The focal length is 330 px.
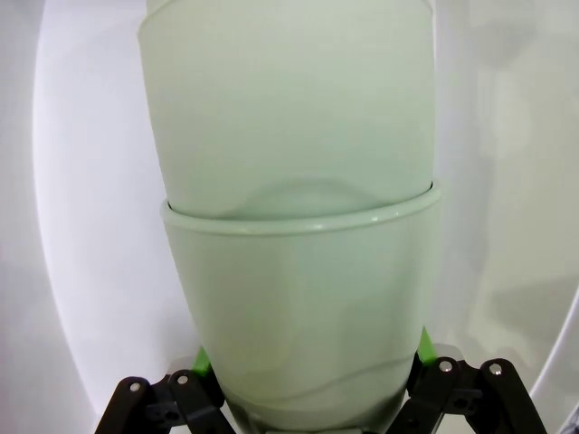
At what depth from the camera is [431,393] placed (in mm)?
82

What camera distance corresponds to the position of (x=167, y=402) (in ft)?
0.284

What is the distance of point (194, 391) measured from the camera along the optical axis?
8.9 cm

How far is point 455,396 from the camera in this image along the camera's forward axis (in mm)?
86

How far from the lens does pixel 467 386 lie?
8.5cm
